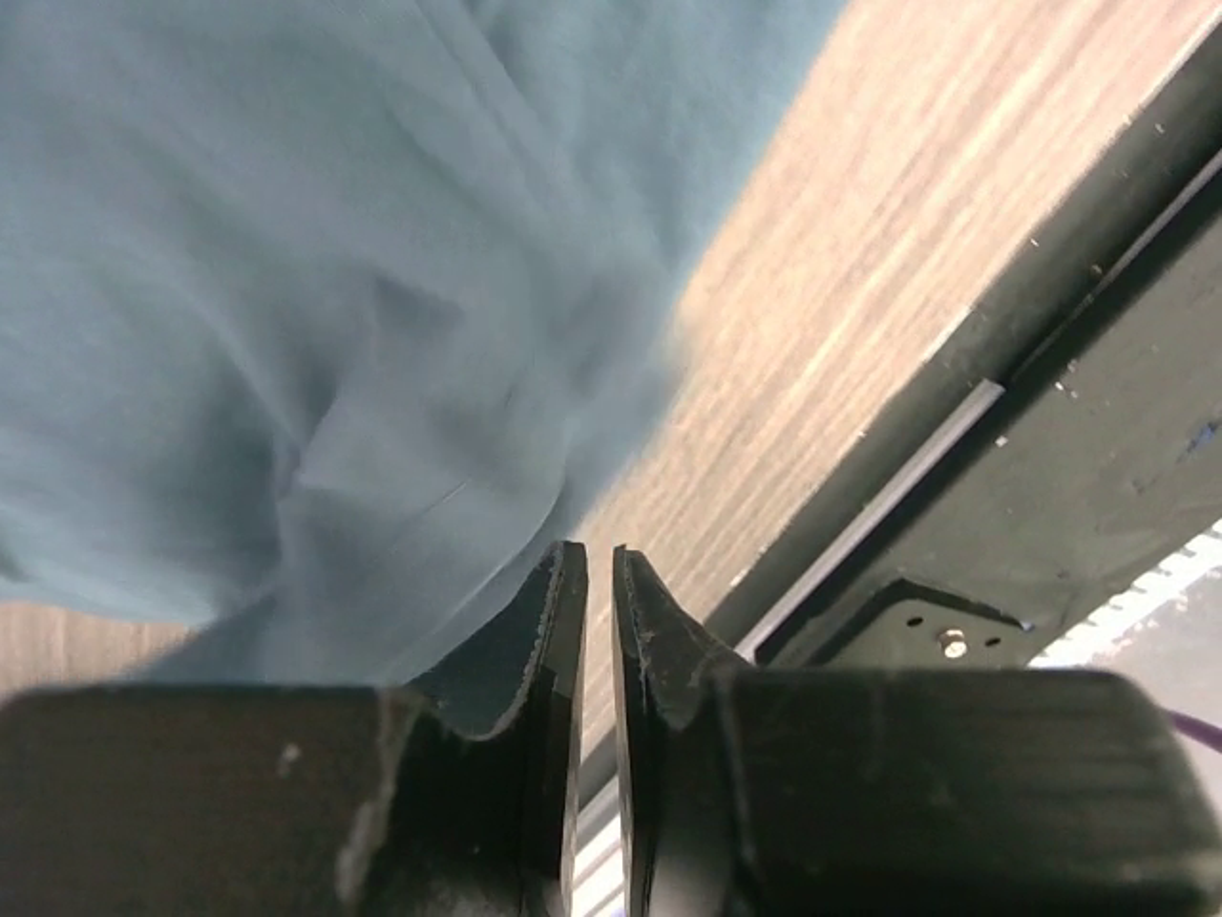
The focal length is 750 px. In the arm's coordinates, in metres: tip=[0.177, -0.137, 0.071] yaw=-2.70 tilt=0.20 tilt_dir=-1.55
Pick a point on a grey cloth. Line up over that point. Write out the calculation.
Grey cloth: at (346, 262)
Spot straight below the gripper: (577, 380)
Offset right in the picture ≈ -0.052 m
Offset up in the picture ≈ 0.036 m
Picture right, in the arm's axes = (cos(yaw), sin(yaw)) = (cos(-2.70), sin(-2.70)) = (-0.904, -0.427)
Picture up, in the arm's axes = (-sin(yaw), cos(yaw)) = (0.427, -0.904)
Move = offset right × picture right + offset up × picture up = -0.052 × (-0.904, -0.427) + 0.036 × (0.427, -0.904) = (0.062, -0.010) m
New position = tip + move = (0.177, -0.137) + (0.062, -0.010) = (0.239, -0.147) m
Length of the move = √(0.062² + (-0.010)²) = 0.063 m
Lined up already (within 0.02 m)? 0.063 ≥ 0.02, so no
